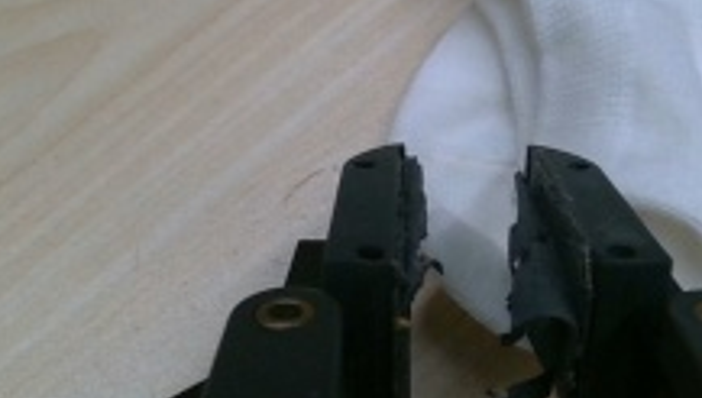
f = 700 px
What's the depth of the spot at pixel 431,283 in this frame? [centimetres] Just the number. 10.3
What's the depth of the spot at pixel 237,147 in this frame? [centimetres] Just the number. 13.6
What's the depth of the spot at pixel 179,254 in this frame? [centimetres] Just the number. 12.7
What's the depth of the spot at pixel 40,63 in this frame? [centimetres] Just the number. 15.0
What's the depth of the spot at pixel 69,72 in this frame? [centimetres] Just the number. 14.8
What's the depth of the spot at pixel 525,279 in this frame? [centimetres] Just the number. 8.2
